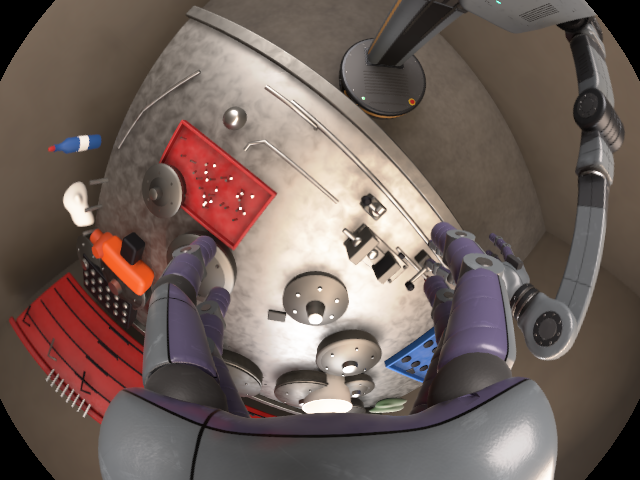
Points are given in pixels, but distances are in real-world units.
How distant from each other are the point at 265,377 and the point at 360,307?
90.9cm

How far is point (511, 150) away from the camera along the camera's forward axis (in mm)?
1418

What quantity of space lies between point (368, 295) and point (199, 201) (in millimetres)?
856

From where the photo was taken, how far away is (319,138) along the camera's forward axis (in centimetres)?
70.3

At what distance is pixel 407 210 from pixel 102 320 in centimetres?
226.8

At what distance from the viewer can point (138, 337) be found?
66.96 inches

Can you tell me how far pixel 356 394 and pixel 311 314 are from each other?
87.0cm

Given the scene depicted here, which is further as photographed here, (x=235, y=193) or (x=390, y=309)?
(x=390, y=309)

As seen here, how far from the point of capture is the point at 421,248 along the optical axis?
2.888ft

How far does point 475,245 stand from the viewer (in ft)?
0.308

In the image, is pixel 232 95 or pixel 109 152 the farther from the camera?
pixel 109 152

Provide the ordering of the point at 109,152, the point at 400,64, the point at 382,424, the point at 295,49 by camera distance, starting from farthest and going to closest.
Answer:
the point at 109,152, the point at 295,49, the point at 400,64, the point at 382,424

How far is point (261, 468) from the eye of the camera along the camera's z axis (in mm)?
15

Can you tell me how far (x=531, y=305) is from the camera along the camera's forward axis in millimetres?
188

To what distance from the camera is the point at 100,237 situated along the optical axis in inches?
28.55

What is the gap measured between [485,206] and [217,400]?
2.344 m

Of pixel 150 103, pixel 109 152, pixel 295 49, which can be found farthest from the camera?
pixel 109 152

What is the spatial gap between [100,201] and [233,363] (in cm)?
124.2

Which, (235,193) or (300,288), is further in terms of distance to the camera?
(300,288)

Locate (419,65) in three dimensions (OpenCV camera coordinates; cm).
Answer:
(66.9, -117.3, 100.1)

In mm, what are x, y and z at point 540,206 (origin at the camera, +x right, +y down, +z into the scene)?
(2719, -413, 1630)

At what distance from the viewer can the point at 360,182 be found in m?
0.768

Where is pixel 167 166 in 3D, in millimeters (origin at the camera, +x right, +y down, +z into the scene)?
(-595, -287, 659)
